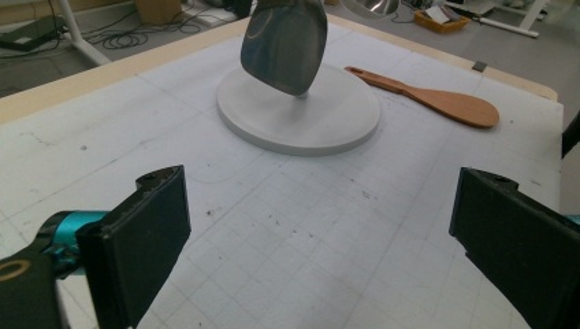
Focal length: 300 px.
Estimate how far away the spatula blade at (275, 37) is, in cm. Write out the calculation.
Physical size ≈ 7.8 cm
Edges: (248, 28), (323, 53)
Size in pixels = √((323 - 248)² + (53 - 28)²) = 79 px
Distance from the camera = focal length × physical size / size in pixels = 300 × 7.8 / 79 = 29.6 cm
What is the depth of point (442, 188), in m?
0.302
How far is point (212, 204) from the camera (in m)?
0.261
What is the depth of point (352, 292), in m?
0.217
